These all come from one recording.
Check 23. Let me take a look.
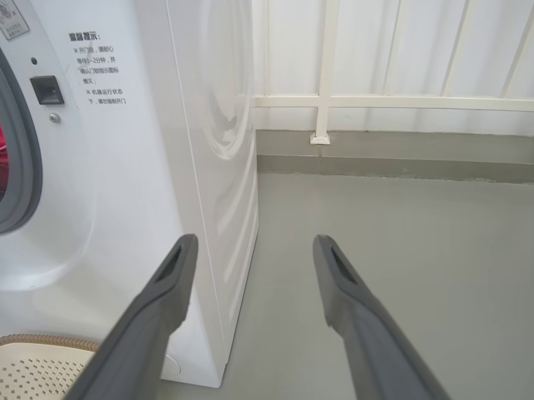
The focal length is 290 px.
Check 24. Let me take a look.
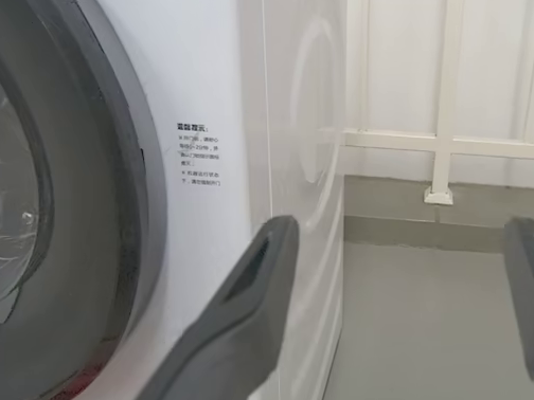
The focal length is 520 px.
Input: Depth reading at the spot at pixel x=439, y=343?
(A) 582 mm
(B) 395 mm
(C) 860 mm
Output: C
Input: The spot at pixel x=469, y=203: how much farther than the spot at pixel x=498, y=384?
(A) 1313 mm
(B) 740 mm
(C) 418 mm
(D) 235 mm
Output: C
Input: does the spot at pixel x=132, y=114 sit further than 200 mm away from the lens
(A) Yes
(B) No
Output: A
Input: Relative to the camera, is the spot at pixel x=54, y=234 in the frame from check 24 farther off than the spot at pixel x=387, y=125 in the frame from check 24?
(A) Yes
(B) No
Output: B
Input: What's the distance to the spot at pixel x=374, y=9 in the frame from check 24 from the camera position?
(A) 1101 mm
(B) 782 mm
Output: A
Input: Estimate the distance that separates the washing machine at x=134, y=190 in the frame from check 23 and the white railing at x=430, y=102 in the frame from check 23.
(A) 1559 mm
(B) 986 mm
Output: B
